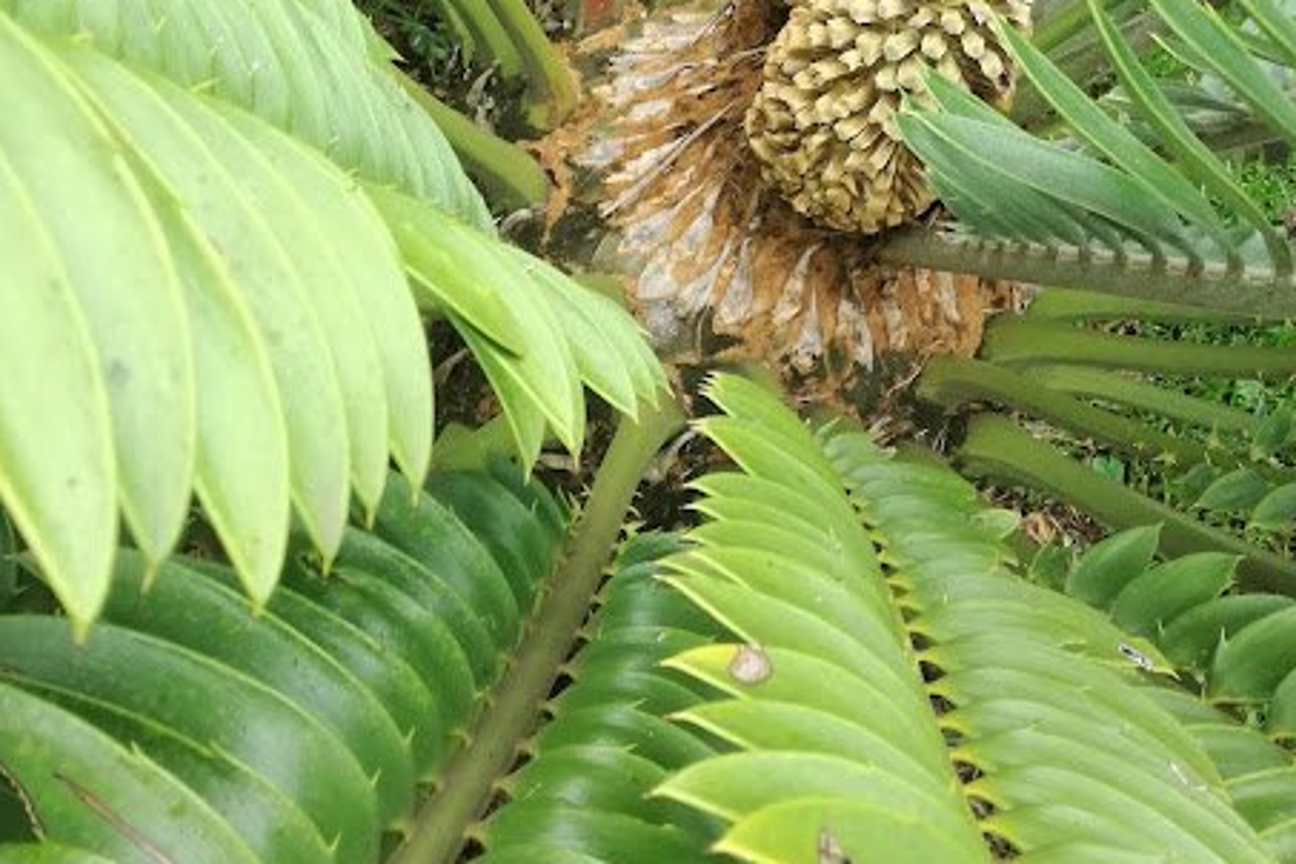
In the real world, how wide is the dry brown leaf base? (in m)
About 0.35 m
